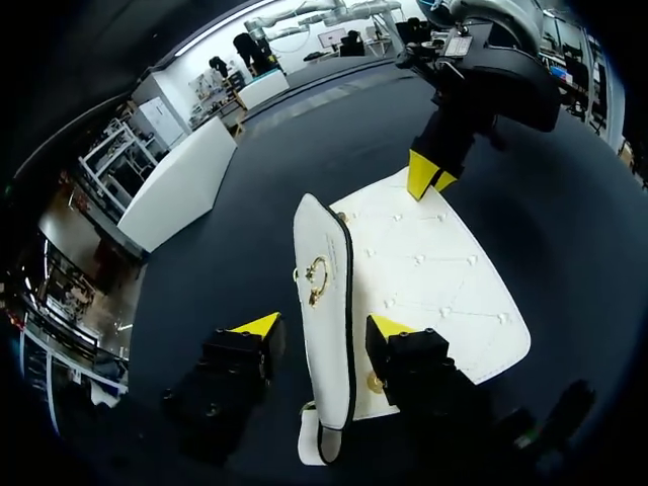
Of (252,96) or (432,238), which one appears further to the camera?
(252,96)

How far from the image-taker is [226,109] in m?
4.030

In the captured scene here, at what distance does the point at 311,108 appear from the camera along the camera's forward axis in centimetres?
61.9

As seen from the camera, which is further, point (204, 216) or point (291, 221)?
point (204, 216)

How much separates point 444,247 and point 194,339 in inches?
12.86

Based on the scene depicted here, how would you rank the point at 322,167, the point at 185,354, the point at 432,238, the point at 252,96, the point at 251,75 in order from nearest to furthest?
the point at 432,238
the point at 185,354
the point at 322,167
the point at 252,96
the point at 251,75

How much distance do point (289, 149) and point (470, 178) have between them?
0.391 m

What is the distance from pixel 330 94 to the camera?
0.663 m

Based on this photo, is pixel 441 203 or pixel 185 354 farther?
pixel 185 354

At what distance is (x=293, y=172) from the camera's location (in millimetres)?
392

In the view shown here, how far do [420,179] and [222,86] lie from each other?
554.0cm

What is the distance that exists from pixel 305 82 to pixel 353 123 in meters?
0.997

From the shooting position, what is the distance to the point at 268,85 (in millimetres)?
1125

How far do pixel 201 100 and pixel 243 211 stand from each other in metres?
5.541

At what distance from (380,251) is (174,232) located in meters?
0.529

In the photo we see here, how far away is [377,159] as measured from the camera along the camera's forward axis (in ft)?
1.048

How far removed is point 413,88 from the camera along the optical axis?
472 millimetres

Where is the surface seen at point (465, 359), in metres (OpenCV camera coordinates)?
(0.084, 0.071, 0.092)

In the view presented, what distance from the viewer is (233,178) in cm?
50.3

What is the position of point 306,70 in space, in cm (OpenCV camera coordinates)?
(-17.2, -169.7, 162.8)

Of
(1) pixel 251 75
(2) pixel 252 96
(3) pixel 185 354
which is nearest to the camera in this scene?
(3) pixel 185 354

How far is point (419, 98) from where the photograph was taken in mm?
417

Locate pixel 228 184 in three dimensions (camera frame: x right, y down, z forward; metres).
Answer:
(-0.242, -0.144, 0.495)
